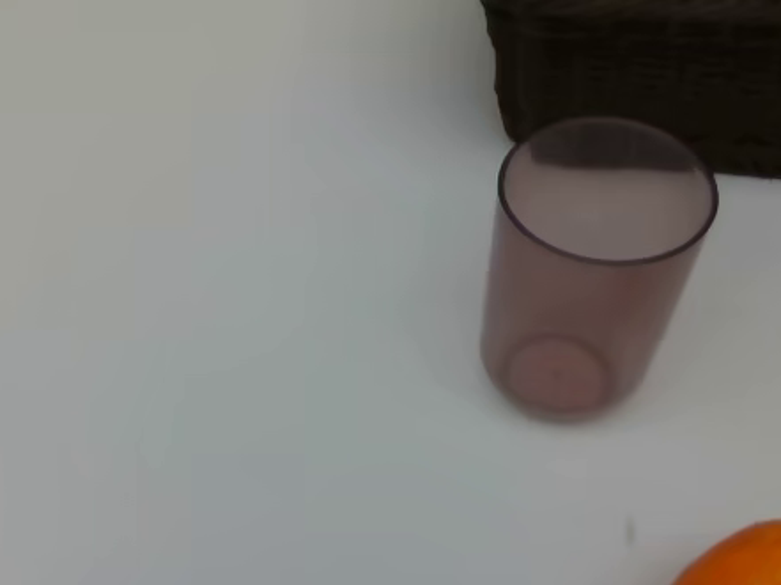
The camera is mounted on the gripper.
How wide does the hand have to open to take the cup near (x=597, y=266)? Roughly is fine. Approx. 7 centimetres.
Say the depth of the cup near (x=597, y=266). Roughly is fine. Approx. 34 centimetres.
